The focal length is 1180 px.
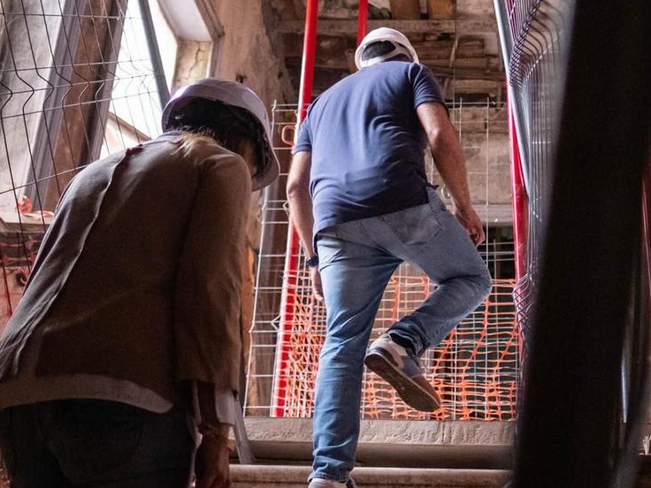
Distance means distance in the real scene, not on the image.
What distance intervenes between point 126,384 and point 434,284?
197 centimetres

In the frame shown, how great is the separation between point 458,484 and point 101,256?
175cm

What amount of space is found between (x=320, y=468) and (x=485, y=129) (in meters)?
7.08

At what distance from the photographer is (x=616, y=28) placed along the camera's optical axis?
0.53m

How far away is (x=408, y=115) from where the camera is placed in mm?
3747

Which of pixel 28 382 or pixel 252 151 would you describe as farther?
pixel 252 151

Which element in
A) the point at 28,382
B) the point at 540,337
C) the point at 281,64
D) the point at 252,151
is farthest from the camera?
the point at 281,64

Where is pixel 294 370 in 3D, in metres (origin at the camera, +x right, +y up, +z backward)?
(-0.17, -0.71, -6.77)

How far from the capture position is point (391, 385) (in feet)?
11.5

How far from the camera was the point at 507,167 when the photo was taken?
32.6ft

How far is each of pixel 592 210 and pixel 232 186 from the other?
1.67 m

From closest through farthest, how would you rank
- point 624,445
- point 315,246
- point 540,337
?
point 540,337
point 624,445
point 315,246

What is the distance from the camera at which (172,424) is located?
2011 mm

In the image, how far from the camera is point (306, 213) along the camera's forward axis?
13.2ft

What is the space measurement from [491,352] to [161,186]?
20.9 ft

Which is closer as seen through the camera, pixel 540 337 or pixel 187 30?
pixel 540 337

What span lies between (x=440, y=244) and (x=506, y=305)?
190 inches

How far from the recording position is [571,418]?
522 millimetres

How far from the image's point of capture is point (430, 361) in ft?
27.4

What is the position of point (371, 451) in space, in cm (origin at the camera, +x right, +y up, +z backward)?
(16, -69, -407)

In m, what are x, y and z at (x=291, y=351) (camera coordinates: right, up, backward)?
(-0.17, -0.53, -6.03)

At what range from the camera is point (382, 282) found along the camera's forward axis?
364cm

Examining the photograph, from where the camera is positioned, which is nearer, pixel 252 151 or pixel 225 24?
pixel 252 151
